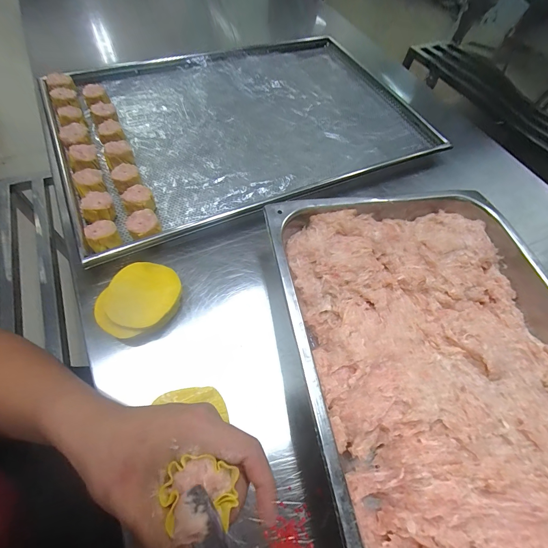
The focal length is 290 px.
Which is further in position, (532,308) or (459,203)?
(459,203)

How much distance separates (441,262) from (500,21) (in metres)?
1.671

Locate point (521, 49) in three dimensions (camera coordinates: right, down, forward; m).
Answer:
(1.142, -1.036, 1.320)

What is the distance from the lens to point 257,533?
0.818ft

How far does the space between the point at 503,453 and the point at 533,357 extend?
10.5cm

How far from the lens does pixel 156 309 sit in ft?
1.026

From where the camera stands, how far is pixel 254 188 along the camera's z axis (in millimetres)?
432

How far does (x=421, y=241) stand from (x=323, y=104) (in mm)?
384

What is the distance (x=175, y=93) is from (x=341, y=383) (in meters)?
0.593

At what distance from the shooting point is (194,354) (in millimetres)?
338

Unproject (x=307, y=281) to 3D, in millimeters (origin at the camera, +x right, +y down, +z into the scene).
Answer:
(38, 9, 326)

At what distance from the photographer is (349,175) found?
455 mm

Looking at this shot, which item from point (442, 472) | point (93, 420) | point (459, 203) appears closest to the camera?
point (93, 420)

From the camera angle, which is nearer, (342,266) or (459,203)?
(342,266)

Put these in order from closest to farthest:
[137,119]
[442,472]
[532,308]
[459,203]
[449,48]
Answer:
[442,472] → [532,308] → [459,203] → [137,119] → [449,48]

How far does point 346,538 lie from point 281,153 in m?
0.487

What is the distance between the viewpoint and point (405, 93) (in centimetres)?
161.4

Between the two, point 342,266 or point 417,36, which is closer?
point 342,266

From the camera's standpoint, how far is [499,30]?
51.61 inches

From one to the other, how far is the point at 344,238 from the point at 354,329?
0.111 metres

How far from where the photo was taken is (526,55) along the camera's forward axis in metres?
1.326

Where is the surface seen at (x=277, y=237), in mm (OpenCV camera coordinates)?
(3, -41, 321)

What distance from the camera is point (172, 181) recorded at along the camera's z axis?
443mm
